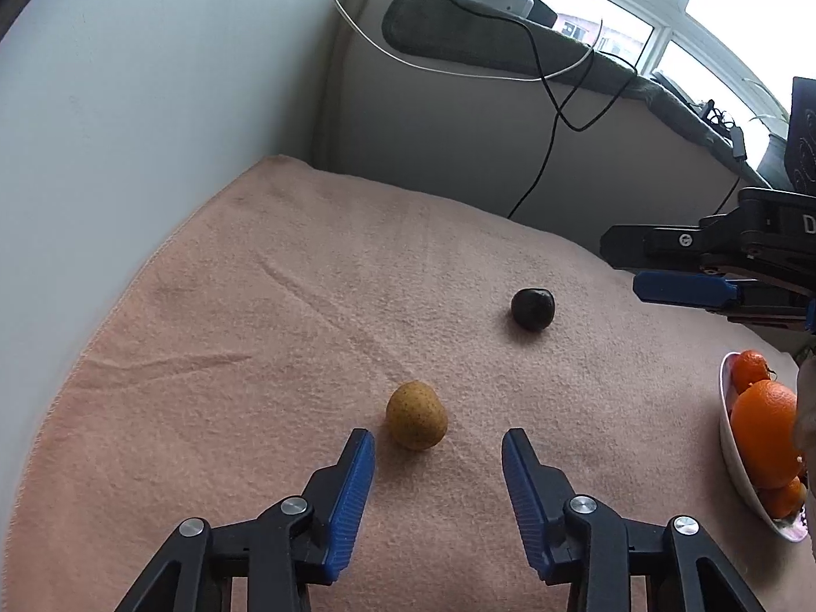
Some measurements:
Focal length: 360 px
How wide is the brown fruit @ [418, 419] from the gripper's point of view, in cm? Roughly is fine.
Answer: 2 centimeters.
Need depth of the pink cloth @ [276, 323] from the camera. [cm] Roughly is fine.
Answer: 16 centimeters.
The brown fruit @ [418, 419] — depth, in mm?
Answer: 134 millimeters.
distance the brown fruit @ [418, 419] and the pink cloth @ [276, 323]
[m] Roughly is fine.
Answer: 0.09 meters.
